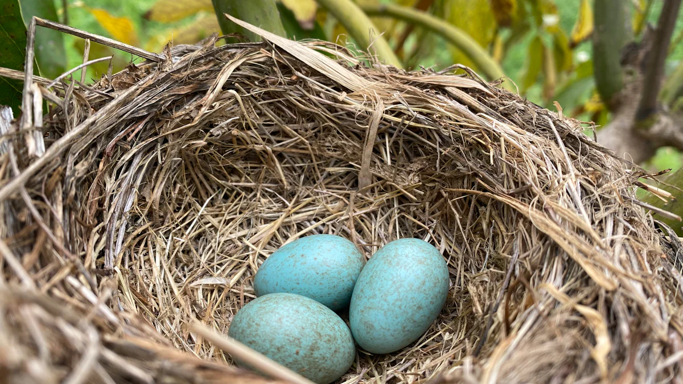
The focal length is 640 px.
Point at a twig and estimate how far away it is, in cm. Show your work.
Position in the image: (28, 82)
Edges: (29, 152), (31, 19)
Apparent size = √((31 - 29)² + (152 - 19)²) = 133 px
True size ≈ 2.9 cm
Distance = focal length × true size / apparent size = 640 × 2.9 / 133 = 14.0 cm
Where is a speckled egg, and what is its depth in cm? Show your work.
Position in the image: (296, 335)
Edges: (238, 311), (352, 359)
Apparent size = √((352 - 238)² + (359 - 311)²) = 124 px
True size ≈ 3.0 cm
Distance = focal length × true size / apparent size = 640 × 3.0 / 124 = 15.5 cm
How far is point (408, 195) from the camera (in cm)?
18.5
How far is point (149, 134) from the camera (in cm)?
17.4
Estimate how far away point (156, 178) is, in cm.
17.9
